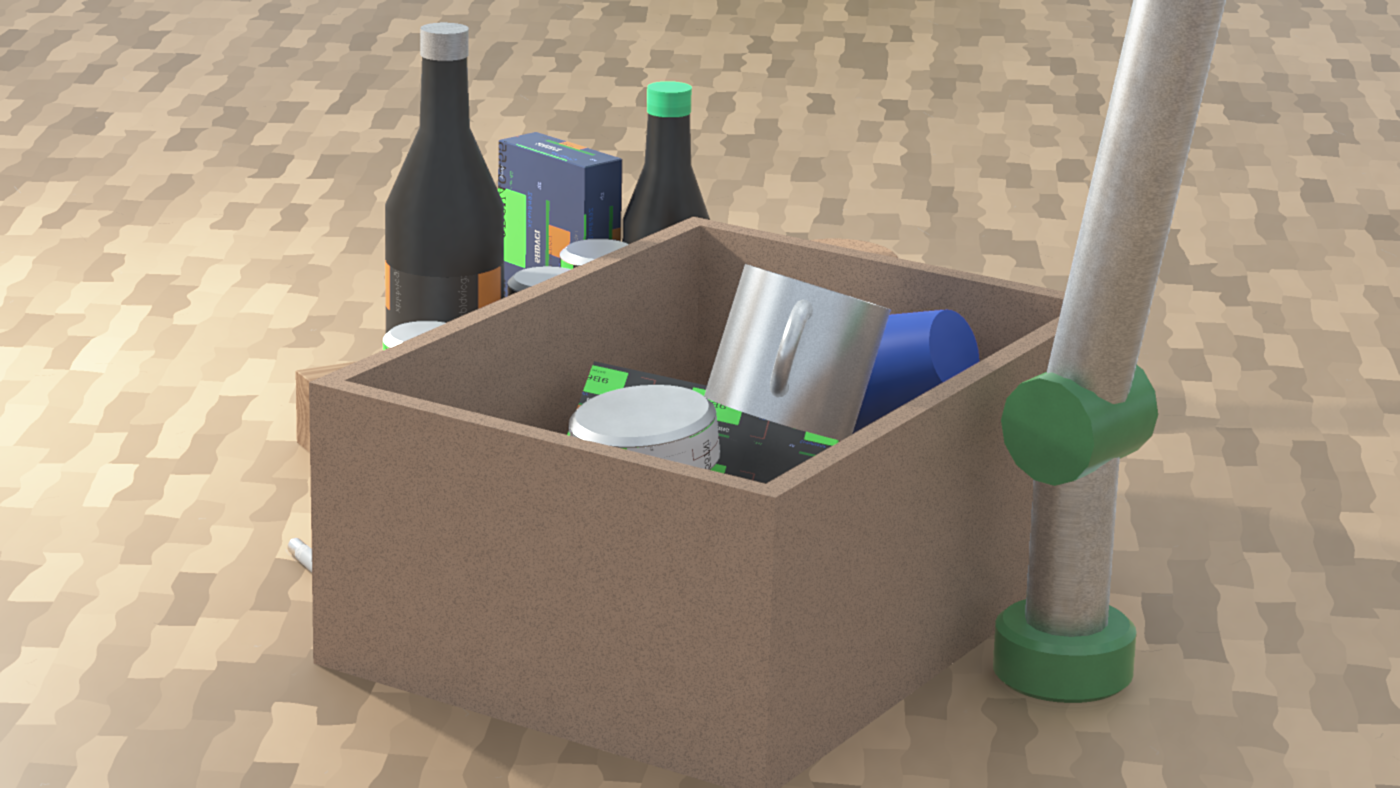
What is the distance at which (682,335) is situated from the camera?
214.4 centimetres

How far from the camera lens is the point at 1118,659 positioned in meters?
1.862

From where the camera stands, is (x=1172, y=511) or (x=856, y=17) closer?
(x=1172, y=511)

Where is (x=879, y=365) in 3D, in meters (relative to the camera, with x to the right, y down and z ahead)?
(0.107, -0.017, 1.984)

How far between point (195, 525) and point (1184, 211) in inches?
41.36

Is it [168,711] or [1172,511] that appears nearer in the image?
[168,711]

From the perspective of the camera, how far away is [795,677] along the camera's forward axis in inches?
68.63

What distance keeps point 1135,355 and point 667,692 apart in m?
0.317

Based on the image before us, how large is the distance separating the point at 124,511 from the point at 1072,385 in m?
0.643

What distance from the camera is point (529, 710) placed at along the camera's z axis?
1.811 m

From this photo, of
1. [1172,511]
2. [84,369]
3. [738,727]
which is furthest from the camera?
[84,369]

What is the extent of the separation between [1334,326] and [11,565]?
104.4 centimetres

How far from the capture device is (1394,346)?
2476 mm

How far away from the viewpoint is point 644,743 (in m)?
1.774

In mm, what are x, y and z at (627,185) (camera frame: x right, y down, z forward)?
(-62, -178, 2834)

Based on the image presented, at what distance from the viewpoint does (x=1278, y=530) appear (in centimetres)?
211.9

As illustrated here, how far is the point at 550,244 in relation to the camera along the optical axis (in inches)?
89.70
